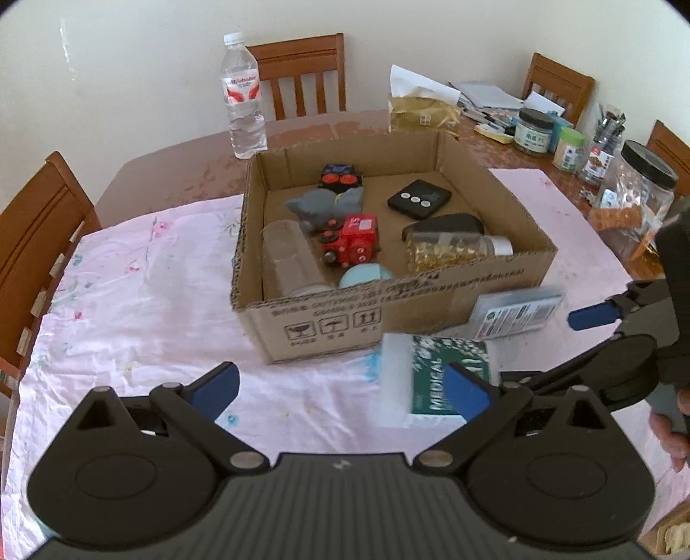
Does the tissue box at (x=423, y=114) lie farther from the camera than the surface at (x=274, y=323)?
yes
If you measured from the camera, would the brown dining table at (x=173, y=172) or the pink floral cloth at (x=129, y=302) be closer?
the pink floral cloth
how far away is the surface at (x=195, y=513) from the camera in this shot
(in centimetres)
4.1 centimetres
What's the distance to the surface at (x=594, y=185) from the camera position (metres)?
0.413 metres
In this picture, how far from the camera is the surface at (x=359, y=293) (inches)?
7.9 inches
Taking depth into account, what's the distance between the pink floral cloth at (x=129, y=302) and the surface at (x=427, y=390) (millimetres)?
311 millimetres
